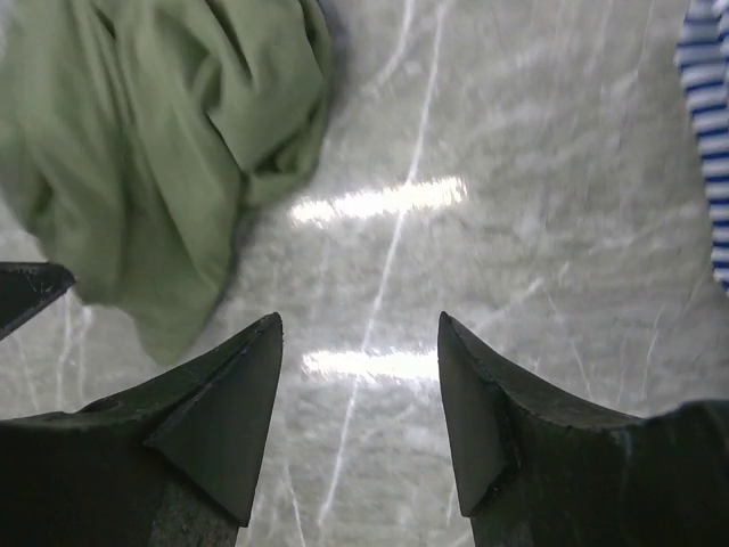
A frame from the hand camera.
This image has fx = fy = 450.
- Is the surface at <152, 139> or the surface at <657, 212> the nearer one? Format: JSON
- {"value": "surface at <657, 212>"}
- Is the gap between the camera and the surface at <654, 136> smaller than 20 inches? Format: JSON
- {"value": true}
- I need to know: is the surface at <21, 376> over 9 inches from the camera? Format: JSON
- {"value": true}
